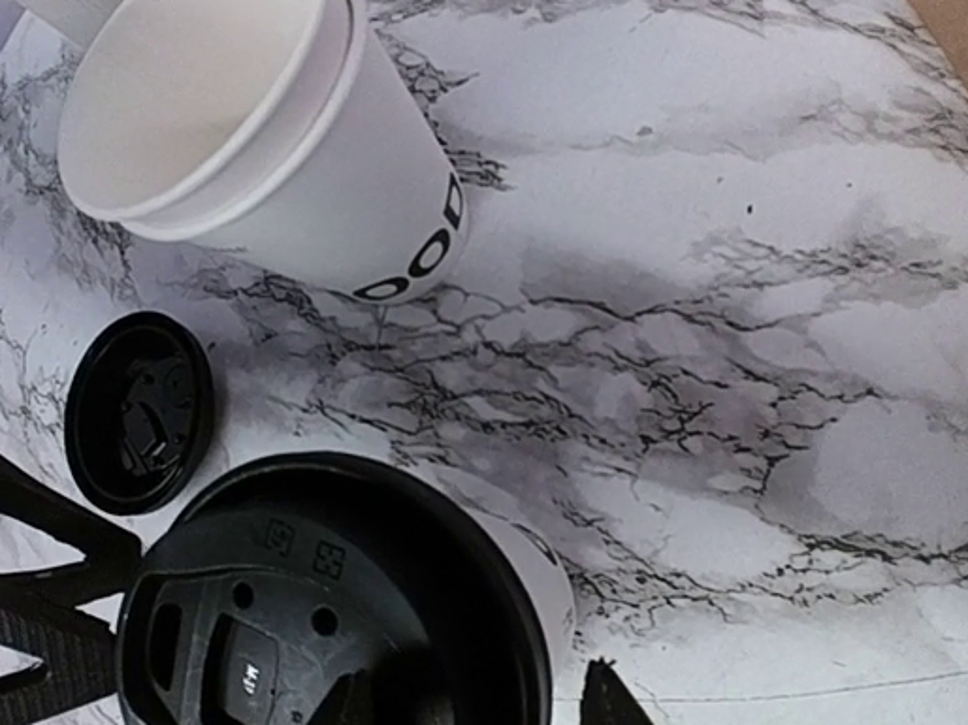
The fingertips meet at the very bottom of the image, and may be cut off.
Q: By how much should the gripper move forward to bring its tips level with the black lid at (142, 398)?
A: 18.4 cm
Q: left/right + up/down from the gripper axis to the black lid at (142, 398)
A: 15.2 cm to the left / 4.4 cm down
